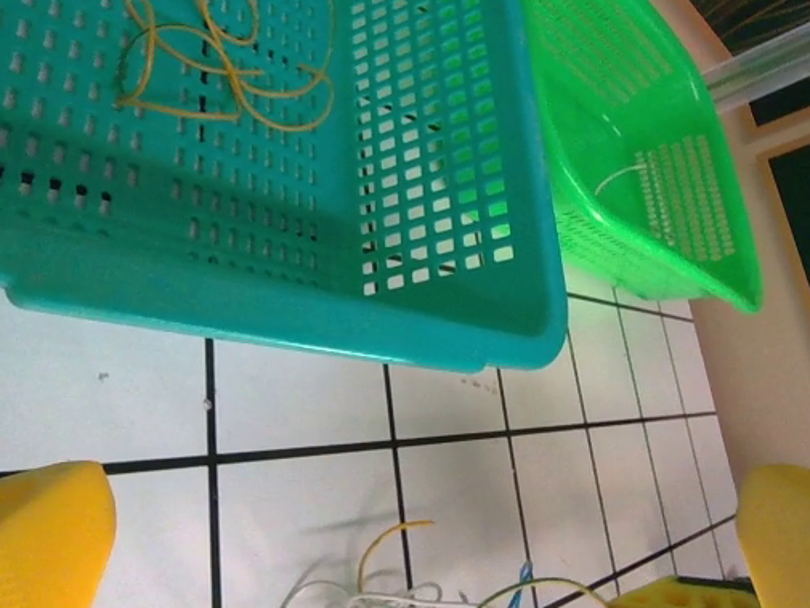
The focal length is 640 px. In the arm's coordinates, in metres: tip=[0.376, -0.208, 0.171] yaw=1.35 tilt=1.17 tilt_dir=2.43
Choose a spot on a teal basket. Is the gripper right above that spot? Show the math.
Teal basket: pixel (387, 235)
Going straight down, the gripper lands at: (21, 543)
Offset right in the picture ≈ 0.113 m
Offset up in the picture ≈ 0.142 m
Picture right, in the arm's axes = (cos(yaw), sin(yaw)) = (cos(1.35), sin(1.35)) = (0.219, 0.976)
Picture up, in the arm's axes = (-sin(yaw), cos(yaw)) = (-0.976, 0.219)
Move = offset right × picture right + offset up × picture up = 0.113 × (0.219, 0.976) + 0.142 × (-0.976, 0.219) = (-0.114, 0.141) m
Target = tip + move = (0.376, -0.208) + (-0.114, 0.141) = (0.262, -0.067) m
Length of the move = √((-0.114)² + 0.141²) = 0.181 m
Lined up (within 0.02 m)? 0.181 ≥ 0.02, so no
